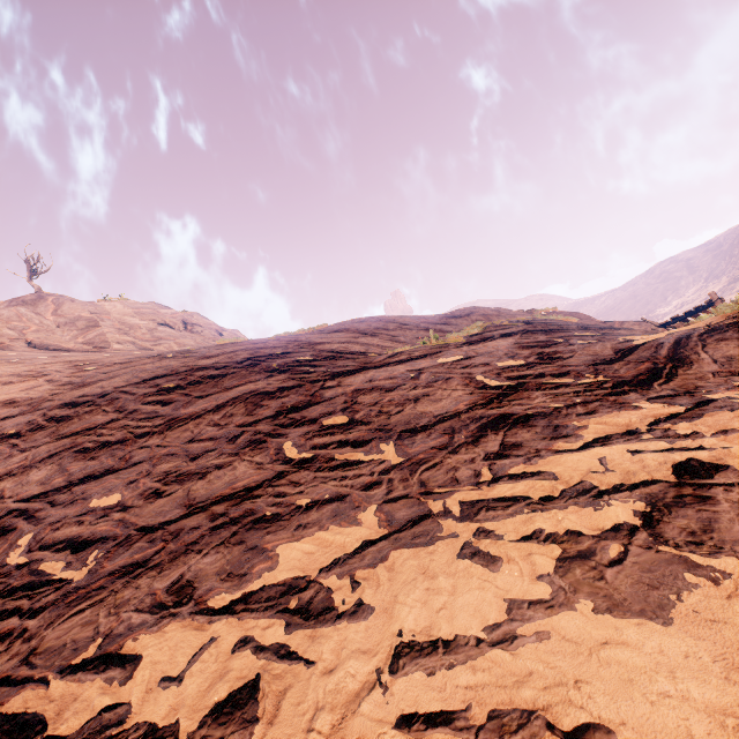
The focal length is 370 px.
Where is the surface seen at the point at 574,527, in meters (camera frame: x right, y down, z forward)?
(1.20, 0.93, 2.17)

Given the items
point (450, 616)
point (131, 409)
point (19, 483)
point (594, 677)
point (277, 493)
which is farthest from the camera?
point (131, 409)

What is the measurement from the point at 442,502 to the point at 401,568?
0.71 meters

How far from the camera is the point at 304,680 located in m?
1.73

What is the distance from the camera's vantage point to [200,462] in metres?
5.04

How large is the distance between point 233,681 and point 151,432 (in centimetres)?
535

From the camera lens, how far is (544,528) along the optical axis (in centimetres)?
224

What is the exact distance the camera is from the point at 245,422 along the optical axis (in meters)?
5.93

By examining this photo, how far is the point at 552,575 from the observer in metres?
1.88

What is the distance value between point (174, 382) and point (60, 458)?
2626 mm

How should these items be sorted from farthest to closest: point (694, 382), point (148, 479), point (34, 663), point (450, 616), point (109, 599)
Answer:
1. point (148, 479)
2. point (694, 382)
3. point (109, 599)
4. point (34, 663)
5. point (450, 616)

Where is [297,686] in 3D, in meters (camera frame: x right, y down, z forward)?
(-0.33, 1.46, 1.71)

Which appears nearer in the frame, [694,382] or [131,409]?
[694,382]

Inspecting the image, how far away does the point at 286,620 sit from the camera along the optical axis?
2154 mm

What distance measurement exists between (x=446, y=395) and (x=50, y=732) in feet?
15.3

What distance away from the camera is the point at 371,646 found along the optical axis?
1.82m

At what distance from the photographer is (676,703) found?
119cm

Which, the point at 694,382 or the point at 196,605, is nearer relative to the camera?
the point at 196,605

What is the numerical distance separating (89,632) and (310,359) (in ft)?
21.2

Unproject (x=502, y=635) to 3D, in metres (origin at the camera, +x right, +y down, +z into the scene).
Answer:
(0.59, 1.17, 1.62)

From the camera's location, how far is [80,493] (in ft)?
16.1

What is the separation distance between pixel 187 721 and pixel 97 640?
4.05 ft

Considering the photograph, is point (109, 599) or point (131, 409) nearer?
point (109, 599)
